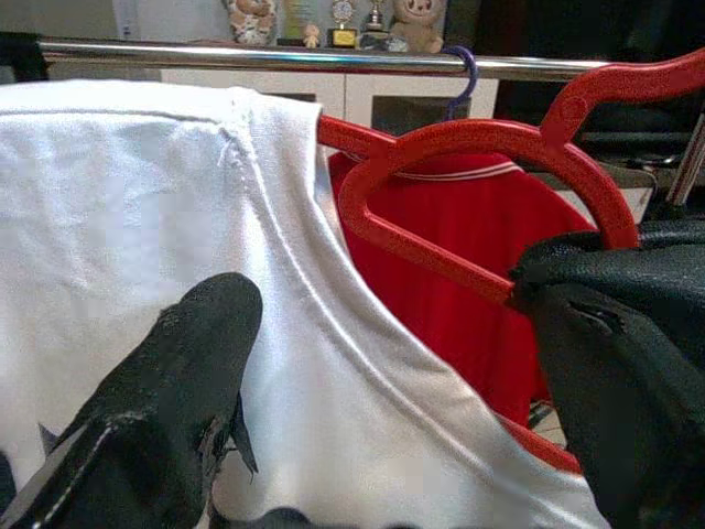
what depth is pixel x=625, y=511 at
Give it in cm. -> 6.6cm
Estimate the distance from the camera to pixel x=629, y=413. Give it in cm. -> 6.6cm
Report the depth value at pixel x=673, y=438. Give it in cm. -> 5.8cm
Which lies at the greater depth: pixel x=206, y=294 or pixel x=192, y=211? -> pixel x=192, y=211
I'd like the distance from the camera to pixel x=579, y=412. Give it in cm. -> 7.9cm
Give me the range from the camera to pixel x=278, y=142. Give it in cm. -> 10.4cm
